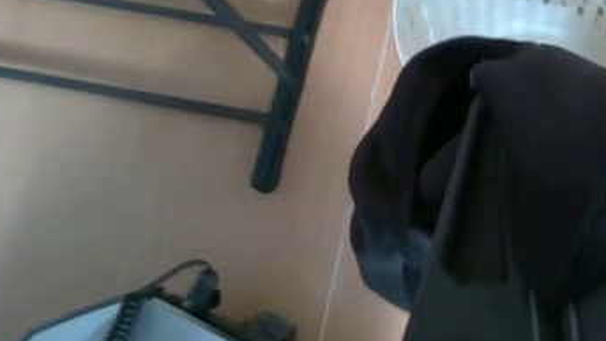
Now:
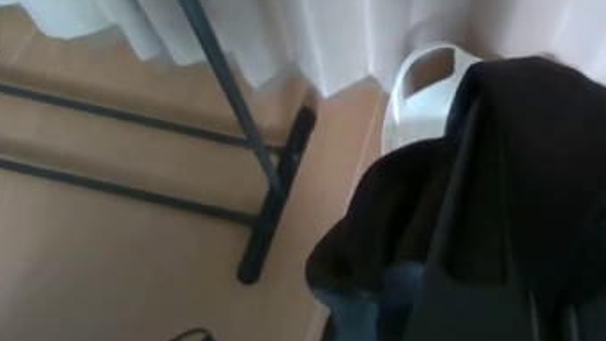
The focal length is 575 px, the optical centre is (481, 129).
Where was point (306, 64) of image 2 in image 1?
out of view
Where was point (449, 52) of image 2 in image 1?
out of view
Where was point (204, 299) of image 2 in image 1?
[218, 212]
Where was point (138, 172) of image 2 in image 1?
[129, 68]
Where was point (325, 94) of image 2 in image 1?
out of view
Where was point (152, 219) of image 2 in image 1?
[152, 123]
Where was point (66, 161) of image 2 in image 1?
[48, 60]
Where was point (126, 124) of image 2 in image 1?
[108, 12]
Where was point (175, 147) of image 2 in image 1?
[167, 36]
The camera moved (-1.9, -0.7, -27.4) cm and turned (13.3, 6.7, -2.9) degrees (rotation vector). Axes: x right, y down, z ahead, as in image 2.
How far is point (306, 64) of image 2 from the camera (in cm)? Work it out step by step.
In image 1: out of view, so can't triangulate
Estimated depth: about 131.2 cm
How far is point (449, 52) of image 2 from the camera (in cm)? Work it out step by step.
In image 1: out of view, so can't triangulate
Estimated depth: about 105.9 cm
